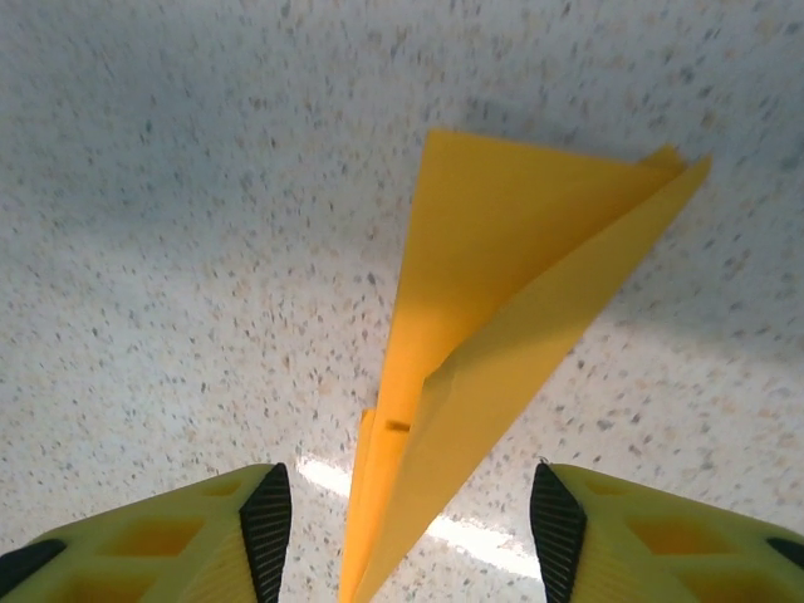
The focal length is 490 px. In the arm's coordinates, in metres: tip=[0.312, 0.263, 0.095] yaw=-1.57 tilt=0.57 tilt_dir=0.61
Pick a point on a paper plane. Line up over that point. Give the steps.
Paper plane: pixel (503, 339)
Where the gripper would land: (487, 410)
Error right in the picture ≈ 0.006 m
Error up in the picture ≈ 0.023 m
Picture right, in the arm's axes = (cos(yaw), sin(yaw)) = (cos(-1.57), sin(-1.57)) = (0.001, -1.000)
Picture up, in the arm's axes = (-sin(yaw), cos(yaw)) = (1.000, 0.001)
Move = error right · picture right + error up · picture up = 0.006 · (0.001, -1.000) + 0.023 · (1.000, 0.001) = (0.023, -0.006) m
Target = tip + move = (0.312, 0.263) + (0.023, -0.006) = (0.335, 0.257) m
Length of the move = √(0.023² + (-0.006)²) = 0.024 m
Lined up before moving (within 0.02 m)? 0.024 ≥ 0.02, so no
